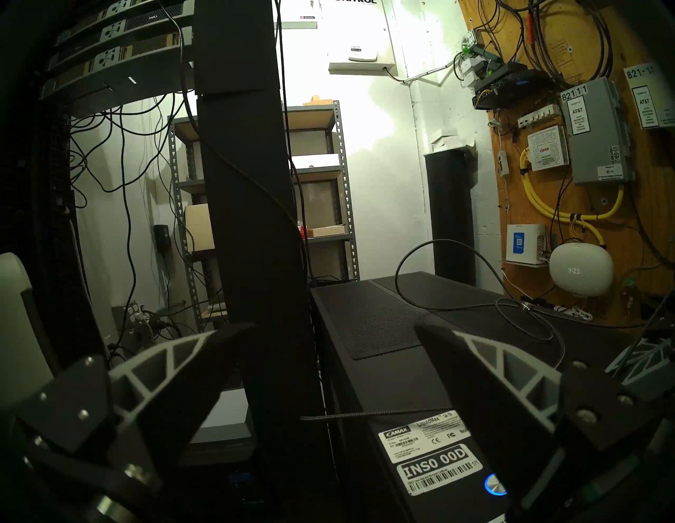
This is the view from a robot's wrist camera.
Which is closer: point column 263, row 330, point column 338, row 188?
point column 263, row 330
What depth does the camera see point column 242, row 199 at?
40.4 cm
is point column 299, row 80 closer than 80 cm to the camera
no
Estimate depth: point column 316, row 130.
163.5 cm
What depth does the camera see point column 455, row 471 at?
13.6 cm
